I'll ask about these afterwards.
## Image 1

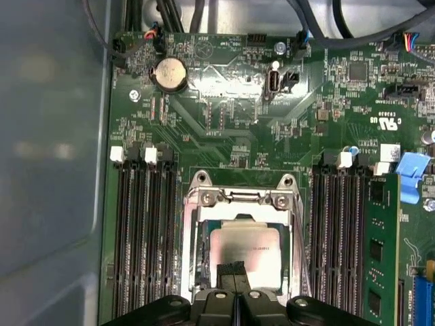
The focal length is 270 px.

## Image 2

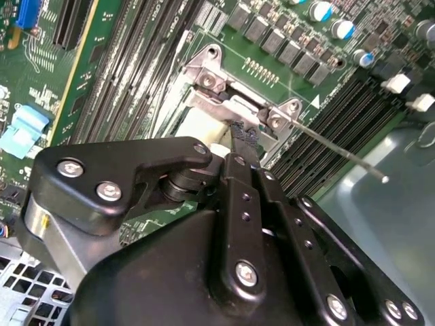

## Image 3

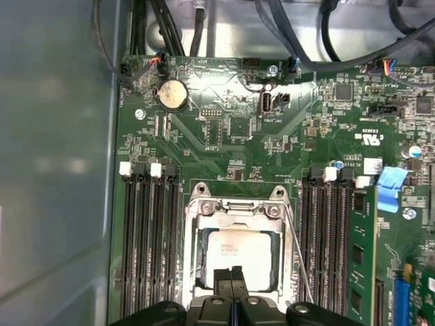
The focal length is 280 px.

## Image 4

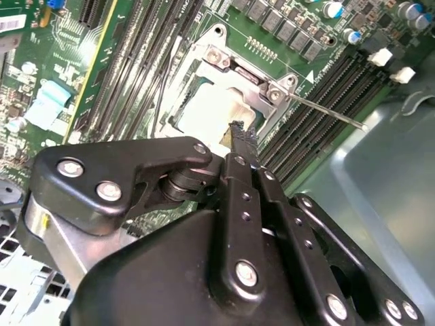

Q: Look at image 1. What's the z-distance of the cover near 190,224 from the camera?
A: 170 mm
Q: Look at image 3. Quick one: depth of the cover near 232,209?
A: 194 mm
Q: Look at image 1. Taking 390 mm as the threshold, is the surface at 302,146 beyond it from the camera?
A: No
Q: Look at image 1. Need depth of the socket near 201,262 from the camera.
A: 169 mm
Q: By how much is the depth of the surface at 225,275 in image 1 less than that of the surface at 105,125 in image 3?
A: 48 mm
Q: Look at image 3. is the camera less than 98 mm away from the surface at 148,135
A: No
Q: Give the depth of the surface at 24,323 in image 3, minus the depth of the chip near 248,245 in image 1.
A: -51 mm
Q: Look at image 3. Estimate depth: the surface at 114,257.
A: 196 mm
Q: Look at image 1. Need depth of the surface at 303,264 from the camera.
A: 170 mm
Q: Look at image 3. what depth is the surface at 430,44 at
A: 207 mm
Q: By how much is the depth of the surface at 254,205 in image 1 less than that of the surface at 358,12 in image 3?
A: 54 mm
